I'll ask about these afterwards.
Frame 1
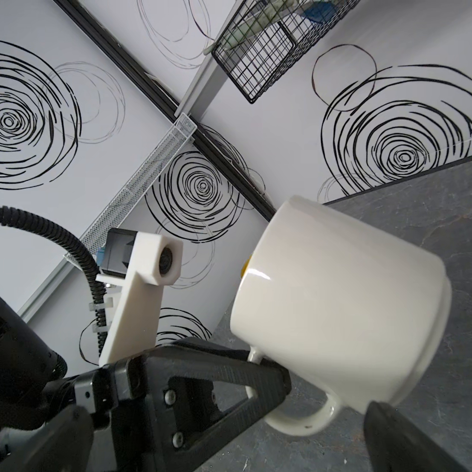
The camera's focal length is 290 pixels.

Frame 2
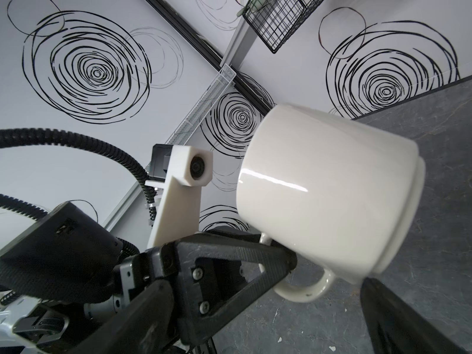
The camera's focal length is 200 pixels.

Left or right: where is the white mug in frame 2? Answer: Right.
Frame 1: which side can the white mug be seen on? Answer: Right.
